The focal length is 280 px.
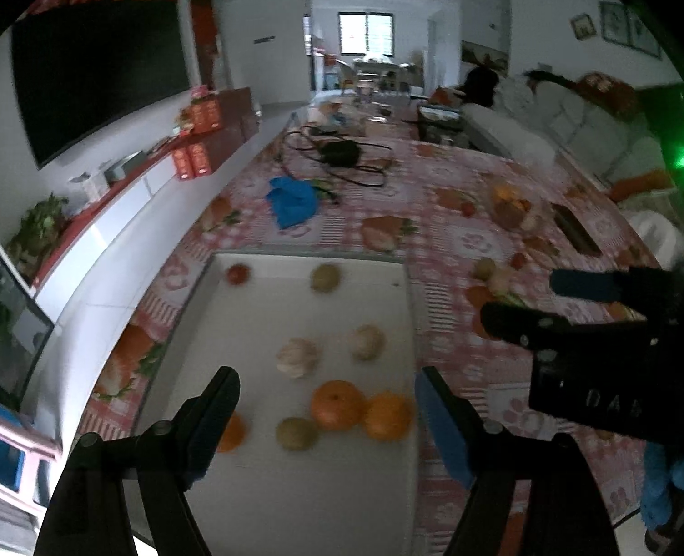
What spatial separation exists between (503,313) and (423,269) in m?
0.208

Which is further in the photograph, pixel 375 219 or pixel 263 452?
pixel 375 219

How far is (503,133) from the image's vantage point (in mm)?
1502

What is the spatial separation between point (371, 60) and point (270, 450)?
6183mm

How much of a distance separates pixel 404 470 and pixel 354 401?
67 mm

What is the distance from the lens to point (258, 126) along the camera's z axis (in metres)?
2.663

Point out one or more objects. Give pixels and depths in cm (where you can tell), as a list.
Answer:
- tablecloth [447,242]: 35.4 cm
- white tray [406,342]

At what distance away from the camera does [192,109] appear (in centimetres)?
181.9

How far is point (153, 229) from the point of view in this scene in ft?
4.471

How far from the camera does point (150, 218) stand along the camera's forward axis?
1448mm

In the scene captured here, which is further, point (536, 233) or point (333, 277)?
point (536, 233)

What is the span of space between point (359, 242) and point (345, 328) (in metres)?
0.133

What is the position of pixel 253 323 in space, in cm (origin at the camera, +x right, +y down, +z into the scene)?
(-8.5, 4.3, 25.8)

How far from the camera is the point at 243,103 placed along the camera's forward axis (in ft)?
7.316

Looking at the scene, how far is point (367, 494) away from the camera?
0.151 m

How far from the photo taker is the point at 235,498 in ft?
0.467

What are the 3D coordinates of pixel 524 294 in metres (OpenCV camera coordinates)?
(0.222, 0.016, 0.288)
